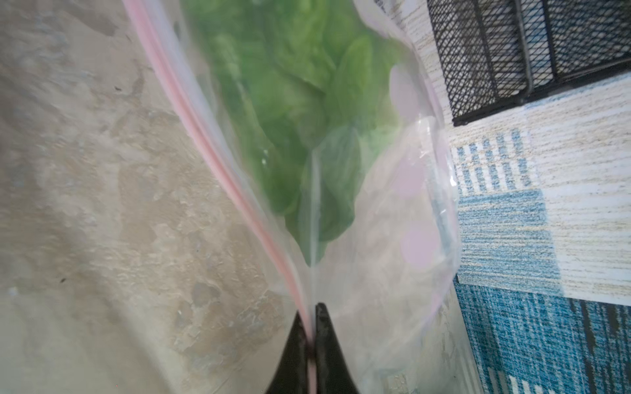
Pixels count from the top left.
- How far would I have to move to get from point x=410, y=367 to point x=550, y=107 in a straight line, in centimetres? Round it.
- 29 centimetres or so.
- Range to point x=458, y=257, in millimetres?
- Roughly 336 millimetres.
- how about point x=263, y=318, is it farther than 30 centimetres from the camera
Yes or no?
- No.
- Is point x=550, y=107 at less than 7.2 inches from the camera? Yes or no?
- No.
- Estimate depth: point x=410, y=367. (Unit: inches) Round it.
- I'd say 9 inches.
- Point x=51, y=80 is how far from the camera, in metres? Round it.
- 0.10 metres.
